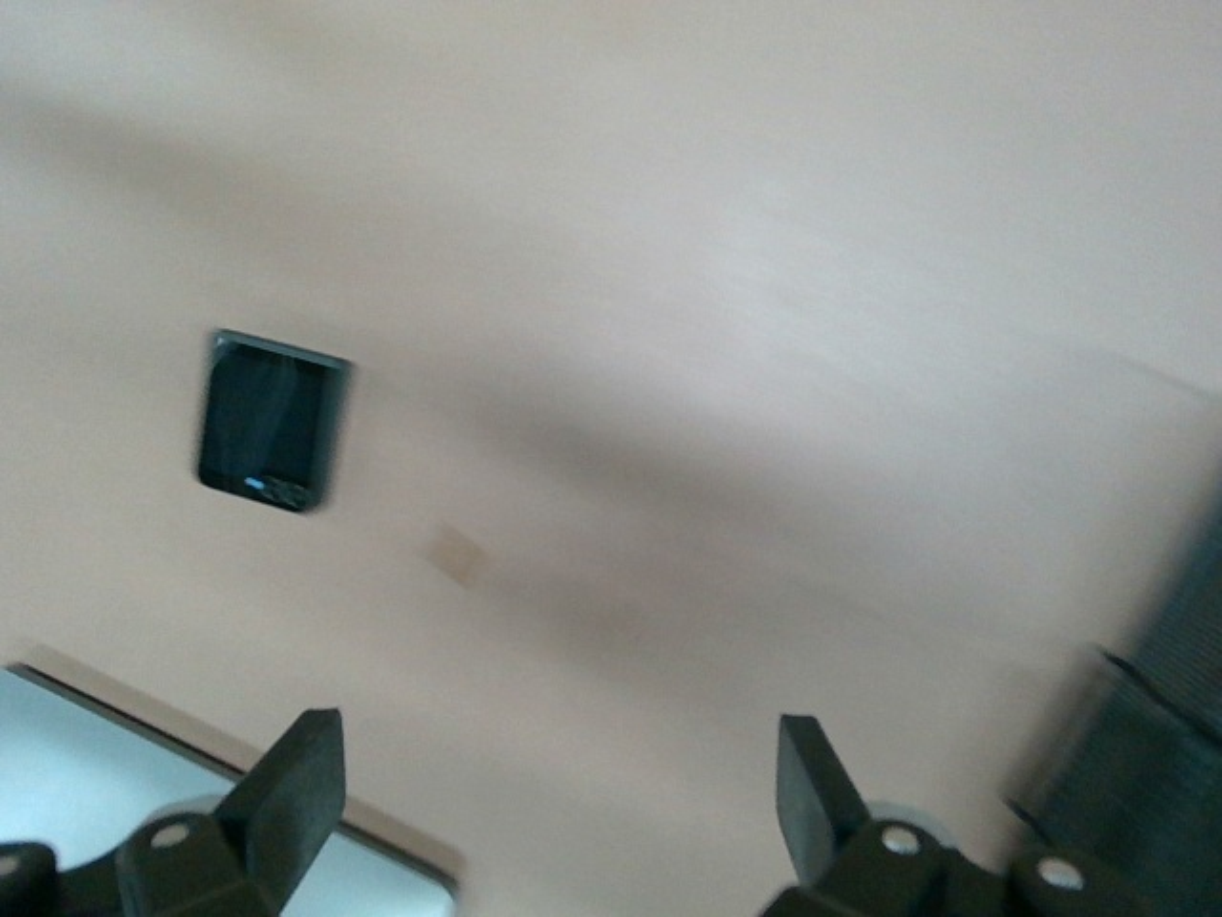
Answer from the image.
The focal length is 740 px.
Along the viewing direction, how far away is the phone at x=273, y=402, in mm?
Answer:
383 mm
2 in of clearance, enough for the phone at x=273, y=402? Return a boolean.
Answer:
False
